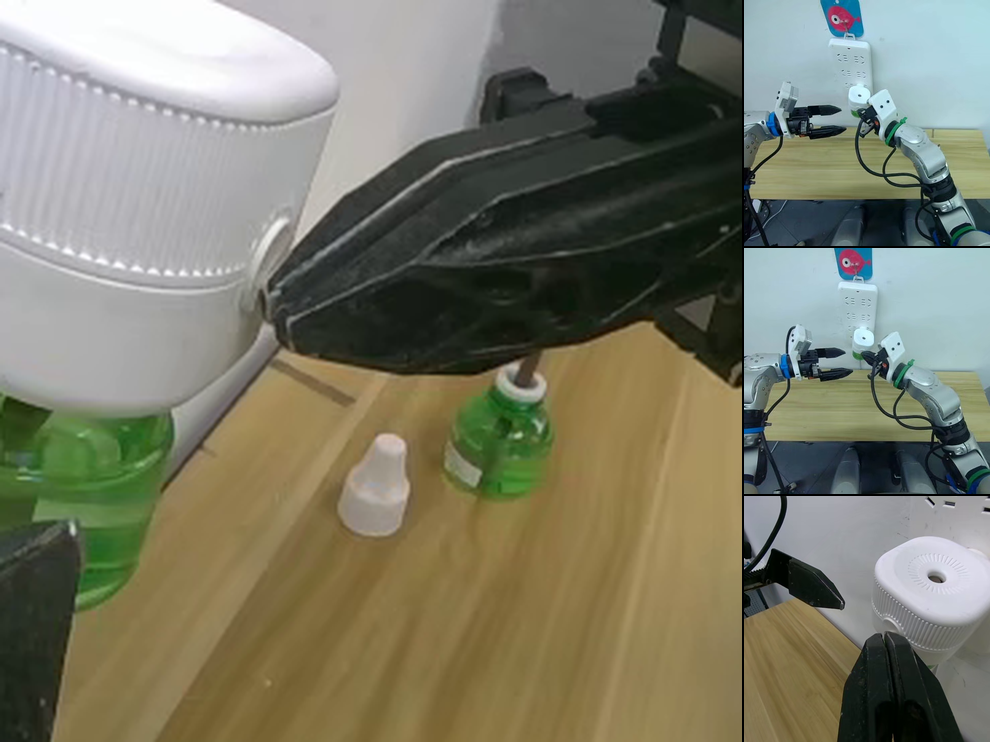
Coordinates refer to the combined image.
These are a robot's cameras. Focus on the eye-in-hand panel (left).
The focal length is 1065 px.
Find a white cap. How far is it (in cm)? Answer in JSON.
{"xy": [376, 486], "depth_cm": 41.4}
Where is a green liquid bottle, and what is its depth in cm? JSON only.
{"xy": [7, 461], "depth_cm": 12.0}
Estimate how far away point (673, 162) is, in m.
0.137
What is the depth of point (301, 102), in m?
0.111
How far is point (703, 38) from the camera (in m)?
0.151
